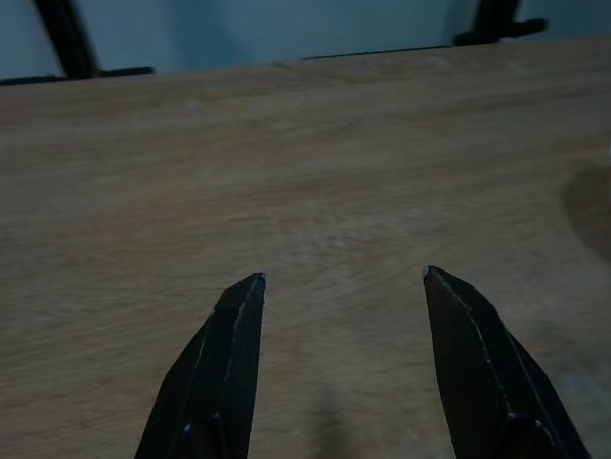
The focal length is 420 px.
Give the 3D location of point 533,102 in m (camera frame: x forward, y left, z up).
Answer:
(0.414, -0.230, 0.128)

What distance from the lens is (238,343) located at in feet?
0.27

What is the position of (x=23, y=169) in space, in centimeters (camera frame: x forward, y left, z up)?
(31.0, 20.9, 4.4)

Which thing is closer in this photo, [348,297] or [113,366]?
[113,366]

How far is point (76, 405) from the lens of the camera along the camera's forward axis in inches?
7.22

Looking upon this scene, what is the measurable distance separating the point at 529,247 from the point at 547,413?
9.09 inches

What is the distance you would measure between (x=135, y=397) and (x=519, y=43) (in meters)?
0.59

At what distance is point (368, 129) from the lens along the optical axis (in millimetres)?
371

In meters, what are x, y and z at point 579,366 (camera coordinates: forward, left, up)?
(0.207, -0.139, -0.069)

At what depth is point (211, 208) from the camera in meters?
0.29

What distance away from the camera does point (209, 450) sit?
0.217 feet

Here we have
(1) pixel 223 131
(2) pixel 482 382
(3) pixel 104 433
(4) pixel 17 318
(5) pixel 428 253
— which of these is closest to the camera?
(2) pixel 482 382

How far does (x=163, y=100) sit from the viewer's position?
397mm

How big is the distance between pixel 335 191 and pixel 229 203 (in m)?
0.08

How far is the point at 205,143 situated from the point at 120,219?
10.4 centimetres

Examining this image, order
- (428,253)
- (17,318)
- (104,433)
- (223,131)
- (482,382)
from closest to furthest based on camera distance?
(482,382), (104,433), (17,318), (428,253), (223,131)

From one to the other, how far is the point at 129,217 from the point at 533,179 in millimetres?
299

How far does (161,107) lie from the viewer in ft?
1.27

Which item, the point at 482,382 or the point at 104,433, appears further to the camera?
the point at 104,433

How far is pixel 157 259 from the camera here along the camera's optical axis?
25.0 cm

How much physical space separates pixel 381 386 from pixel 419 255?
9.4 centimetres

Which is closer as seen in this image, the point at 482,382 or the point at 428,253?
the point at 482,382

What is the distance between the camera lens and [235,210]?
286 millimetres
